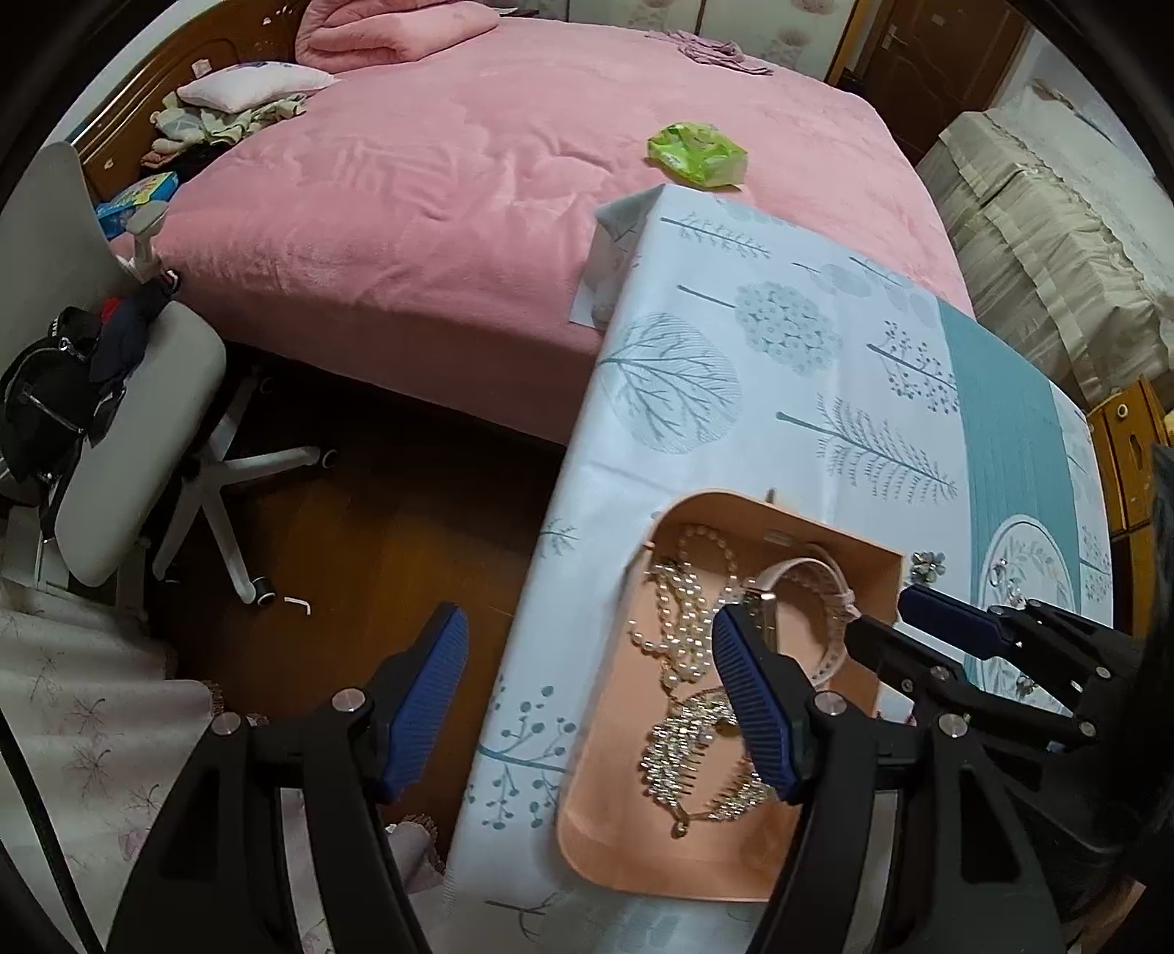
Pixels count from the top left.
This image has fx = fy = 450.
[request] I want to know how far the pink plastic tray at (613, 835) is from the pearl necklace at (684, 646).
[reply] ~4.0 in
